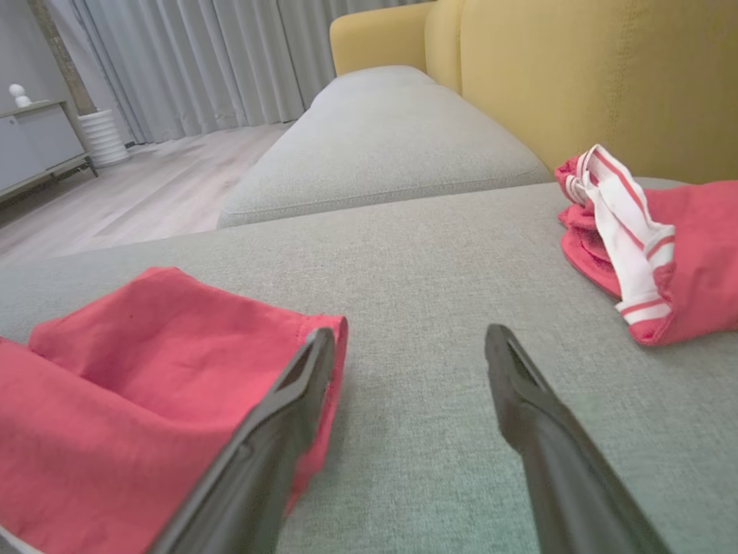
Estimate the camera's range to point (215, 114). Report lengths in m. 3.726m
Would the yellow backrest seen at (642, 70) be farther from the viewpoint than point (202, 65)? No
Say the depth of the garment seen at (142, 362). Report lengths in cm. 18.2cm
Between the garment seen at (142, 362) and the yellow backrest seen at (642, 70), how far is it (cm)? 60.9cm
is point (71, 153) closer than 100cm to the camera No
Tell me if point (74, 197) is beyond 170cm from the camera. Yes
